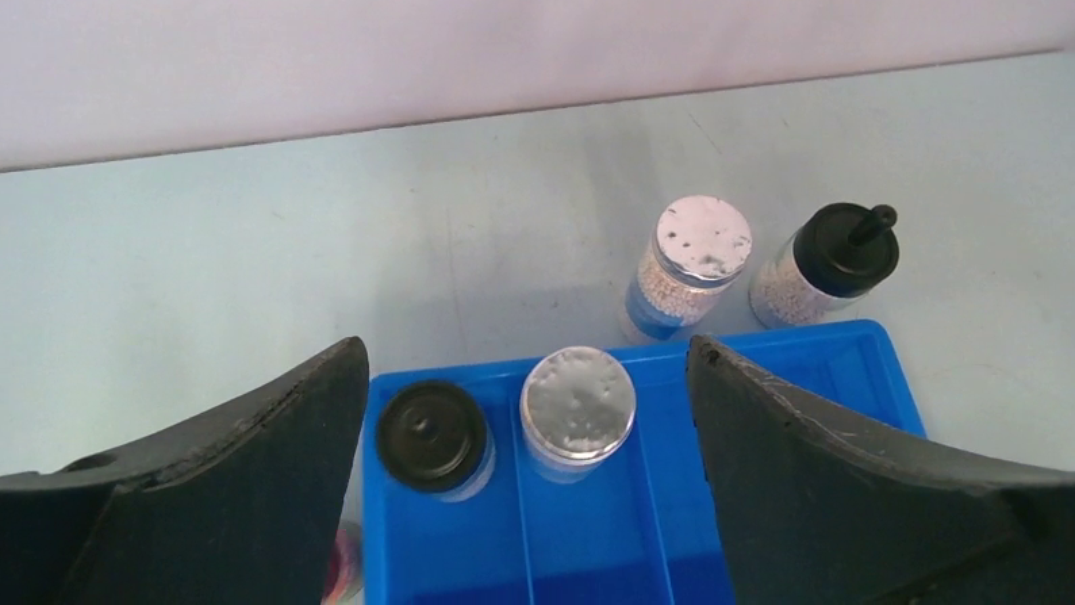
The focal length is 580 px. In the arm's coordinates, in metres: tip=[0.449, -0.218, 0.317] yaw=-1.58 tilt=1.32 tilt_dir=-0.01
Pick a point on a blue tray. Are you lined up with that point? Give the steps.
Blue tray: at (599, 540)
Going straight down, the gripper lands at: (517, 483)
Gap right in the picture: about 0.058 m
Gap up in the picture: about -0.037 m
Picture right, in the arm's axes = (cos(yaw), sin(yaw)) = (cos(-1.58), sin(-1.58)) = (-0.009, -1.000)
Picture up, in the arm's axes = (-sin(yaw), cos(yaw)) = (1.000, -0.009)
Move = gap right * picture right + gap up * picture up = 0.058 * (-0.009, -1.000) + (-0.037) * (1.000, -0.009) = (-0.038, -0.058) m
Goal = tip + move = (0.449, -0.218) + (-0.038, -0.058) = (0.411, -0.276) m
Distance to move = sqrt((-0.038)^2 + (-0.058)^2) = 0.069 m
Lined up (within 0.02 m)? 0.069 >= 0.02, so no
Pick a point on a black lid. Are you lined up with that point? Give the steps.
Black lid: at (847, 252)
Going straight down, the gripper lands at: (517, 483)
Gap right in the picture: about 0.216 m
Gap up in the picture: about 0.133 m
Picture right, in the arm's axes = (cos(yaw), sin(yaw)) = (cos(-1.58), sin(-1.58)) = (-0.009, -1.000)
Picture up, in the arm's axes = (-sin(yaw), cos(yaw)) = (1.000, -0.009)
Move = gap right * picture right + gap up * picture up = 0.216 * (-0.009, -1.000) + 0.133 * (1.000, -0.009) = (0.131, -0.217) m
Goal = tip + move = (0.449, -0.218) + (0.131, -0.217) = (0.580, -0.435) m
Distance to move = sqrt(0.131^2 + (-0.217)^2) = 0.253 m
Lined up (within 0.02 m)? 0.253 >= 0.02, so no
